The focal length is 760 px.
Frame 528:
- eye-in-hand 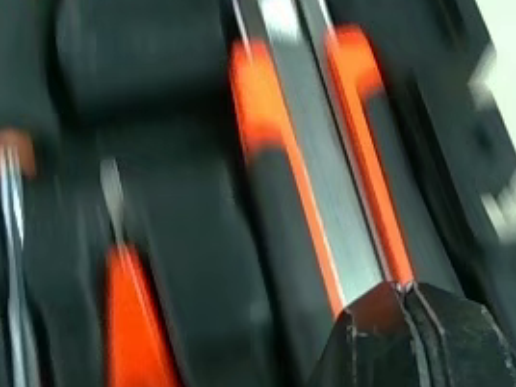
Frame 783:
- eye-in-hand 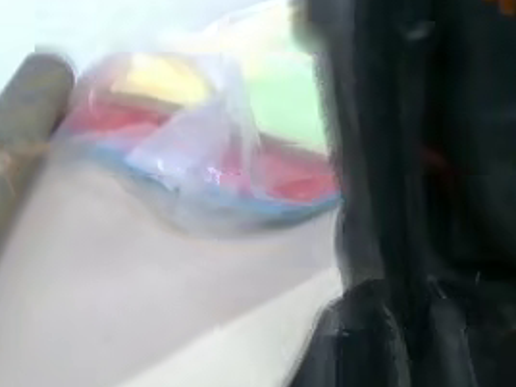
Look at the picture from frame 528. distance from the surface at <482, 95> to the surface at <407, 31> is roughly 0.021 meters
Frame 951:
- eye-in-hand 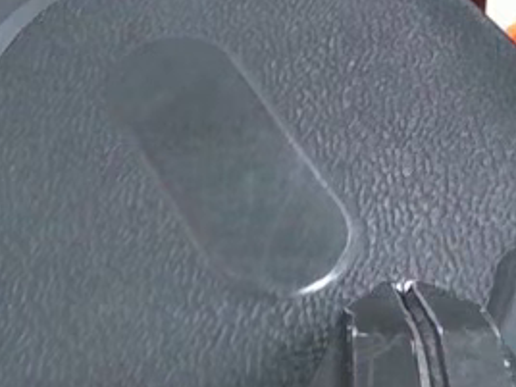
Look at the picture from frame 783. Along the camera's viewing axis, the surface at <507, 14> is 0.076 meters out.
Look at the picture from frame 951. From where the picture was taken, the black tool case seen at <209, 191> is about 0.126 meters away.
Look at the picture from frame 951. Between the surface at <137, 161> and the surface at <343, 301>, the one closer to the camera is the surface at <343, 301>.
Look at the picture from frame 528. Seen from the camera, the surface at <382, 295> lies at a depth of 0.090 meters.
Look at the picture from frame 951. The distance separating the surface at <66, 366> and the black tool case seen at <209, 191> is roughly 0.036 meters.
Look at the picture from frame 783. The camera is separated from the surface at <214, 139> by 0.385 meters.
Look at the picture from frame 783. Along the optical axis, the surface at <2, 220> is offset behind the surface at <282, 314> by 0.082 meters.
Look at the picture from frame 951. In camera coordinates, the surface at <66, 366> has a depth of 0.110 meters.
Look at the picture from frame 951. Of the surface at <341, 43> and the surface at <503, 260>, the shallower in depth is the surface at <503, 260>.
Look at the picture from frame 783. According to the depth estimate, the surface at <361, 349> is 0.074 meters from the camera.
